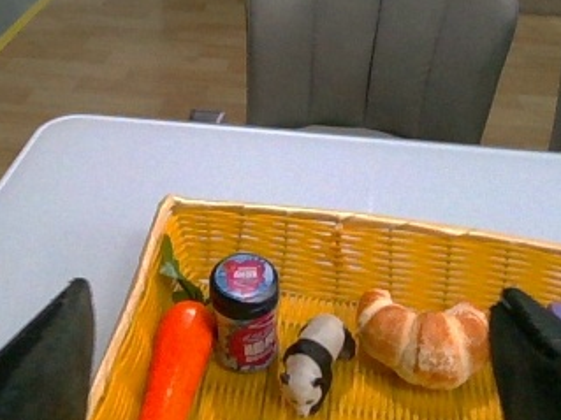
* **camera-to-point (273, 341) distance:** 50.8 centimeters
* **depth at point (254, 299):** 46.3 centimeters
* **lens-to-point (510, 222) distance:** 71.2 centimeters
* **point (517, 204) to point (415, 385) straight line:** 29.7 centimeters
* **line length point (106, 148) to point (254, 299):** 39.1 centimeters
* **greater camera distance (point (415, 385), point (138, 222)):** point (138, 222)
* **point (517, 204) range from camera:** 74.1 centimeters
